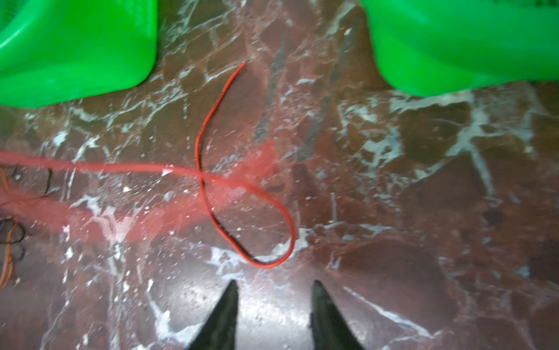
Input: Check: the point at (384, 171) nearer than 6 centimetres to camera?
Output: No.
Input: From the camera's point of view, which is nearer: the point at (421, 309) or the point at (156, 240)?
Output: The point at (421, 309), I think.
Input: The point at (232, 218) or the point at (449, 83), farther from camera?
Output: The point at (232, 218), by depth.
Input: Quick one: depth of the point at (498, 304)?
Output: Around 12.1 centimetres.
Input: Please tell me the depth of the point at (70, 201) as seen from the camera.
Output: Close to 21.7 centimetres.
